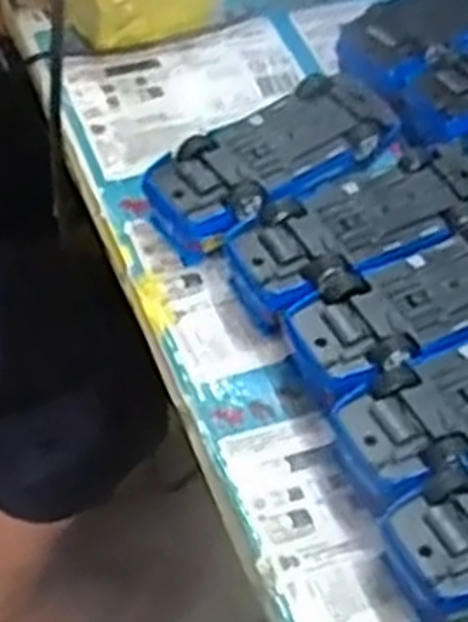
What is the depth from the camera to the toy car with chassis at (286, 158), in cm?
54.3
